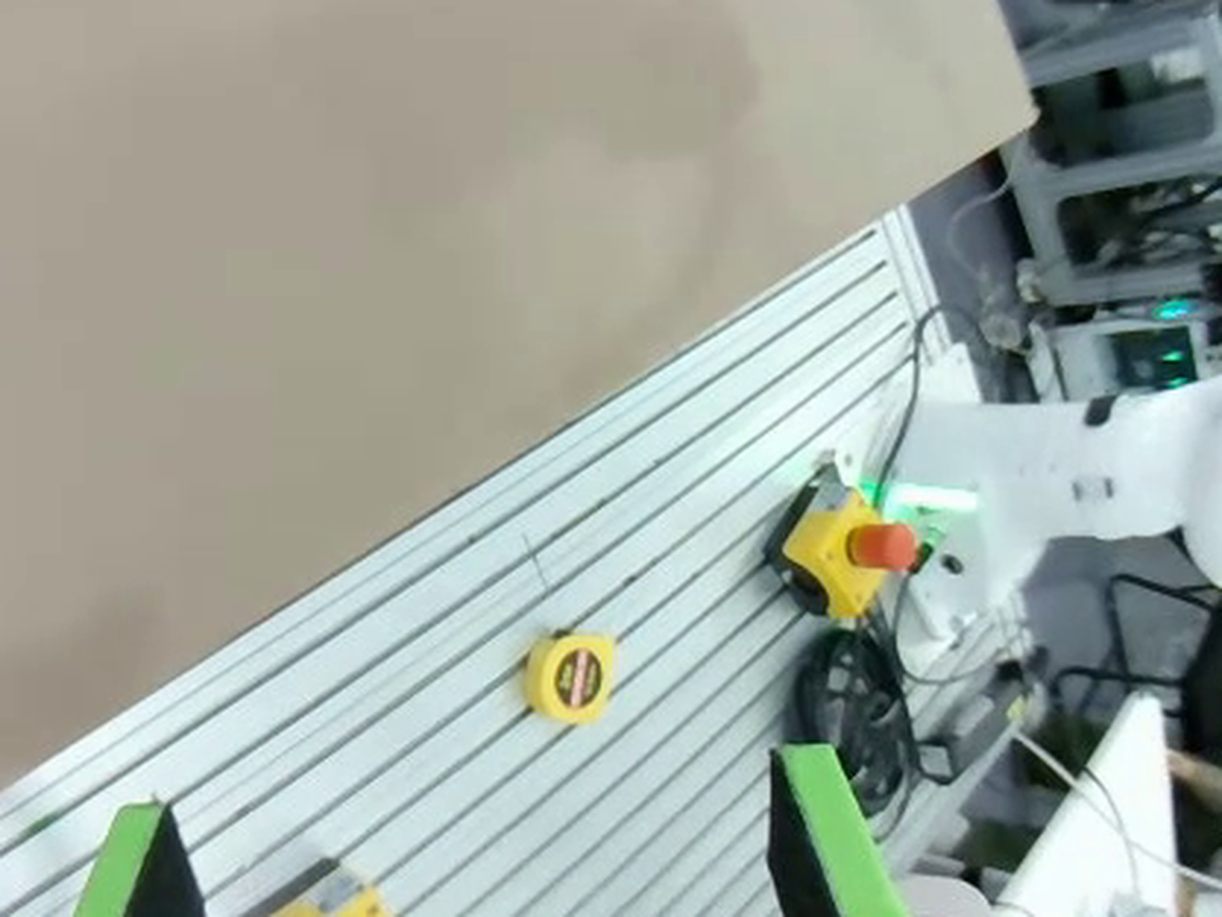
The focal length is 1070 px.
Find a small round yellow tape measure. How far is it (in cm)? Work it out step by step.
Location: (567, 666)
Endpoints: (569, 634), (569, 722)
Apparent span = 722 - 634 = 88 px
Physical span ≈ 5.8 cm
Distance from the camera = focal length * physical span / apparent span = 1070 * 5.8 / 88 = 70.5 cm
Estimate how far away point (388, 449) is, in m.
0.48
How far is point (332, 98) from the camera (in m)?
0.46
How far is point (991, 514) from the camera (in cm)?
81.1
